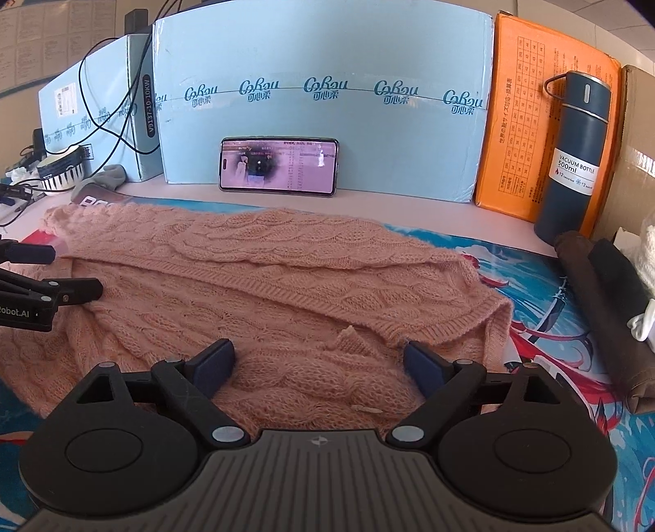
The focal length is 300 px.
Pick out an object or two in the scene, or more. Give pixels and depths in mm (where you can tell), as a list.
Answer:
- blue vacuum bottle [573, 156]
- orange box [545, 123]: 281 mm

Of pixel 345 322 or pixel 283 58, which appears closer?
pixel 345 322

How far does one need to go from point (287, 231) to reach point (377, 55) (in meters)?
0.252

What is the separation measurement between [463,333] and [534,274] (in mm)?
160

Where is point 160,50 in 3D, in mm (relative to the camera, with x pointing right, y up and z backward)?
(-229, 326, -313)

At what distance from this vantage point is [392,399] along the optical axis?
13.2 centimetres

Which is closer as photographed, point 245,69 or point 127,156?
point 245,69

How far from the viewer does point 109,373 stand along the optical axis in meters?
0.074

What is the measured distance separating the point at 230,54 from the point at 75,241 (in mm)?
302

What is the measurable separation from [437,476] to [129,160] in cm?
59.3

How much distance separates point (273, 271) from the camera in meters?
0.219

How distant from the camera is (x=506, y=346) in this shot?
0.171 metres

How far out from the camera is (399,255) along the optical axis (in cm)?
21.9

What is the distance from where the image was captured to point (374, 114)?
1.119ft

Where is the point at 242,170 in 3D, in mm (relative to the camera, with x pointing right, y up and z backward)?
(-101, 138, -389)

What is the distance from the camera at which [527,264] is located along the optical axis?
0.848ft

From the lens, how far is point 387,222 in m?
0.322

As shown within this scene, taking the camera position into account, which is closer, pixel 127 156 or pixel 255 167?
pixel 255 167
